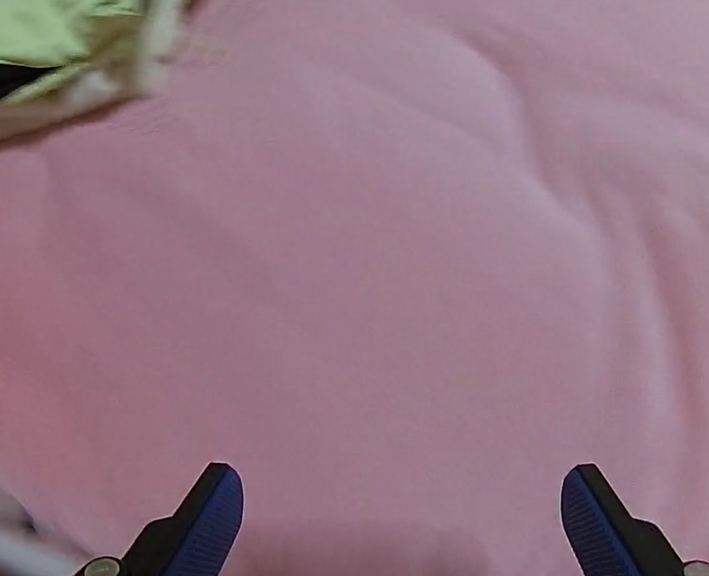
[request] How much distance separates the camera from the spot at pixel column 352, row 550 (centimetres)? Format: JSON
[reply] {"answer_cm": 21.5}
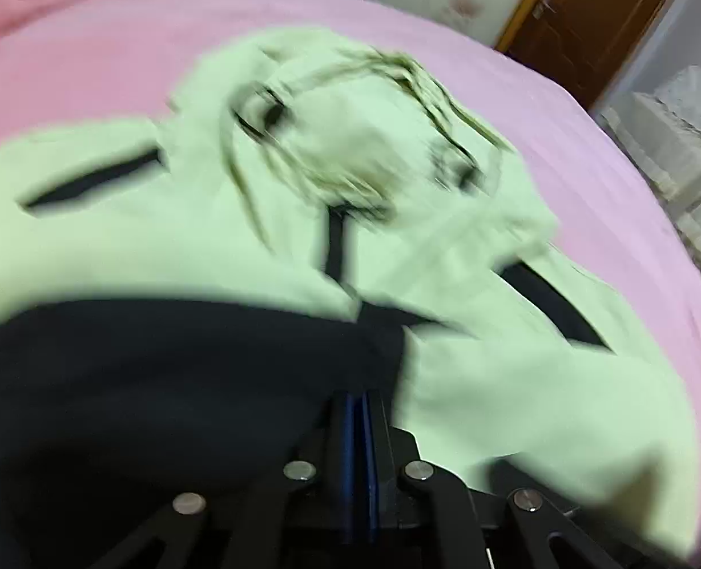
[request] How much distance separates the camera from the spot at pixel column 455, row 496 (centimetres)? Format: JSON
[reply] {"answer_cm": 6.3}
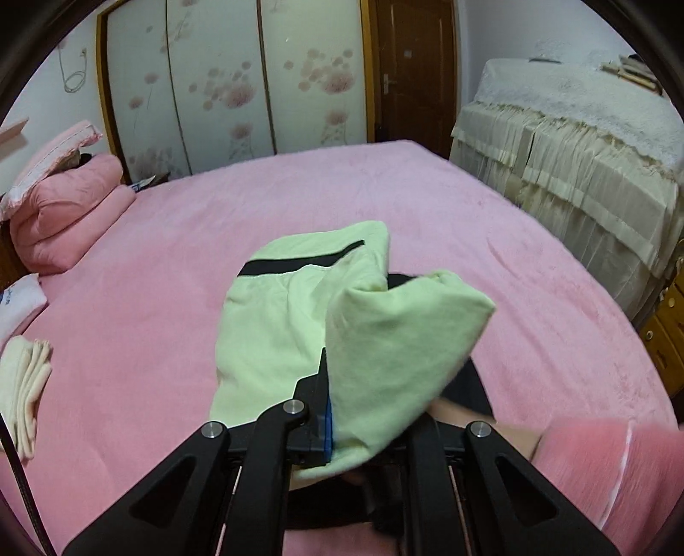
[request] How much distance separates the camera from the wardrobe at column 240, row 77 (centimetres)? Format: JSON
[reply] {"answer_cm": 122.0}
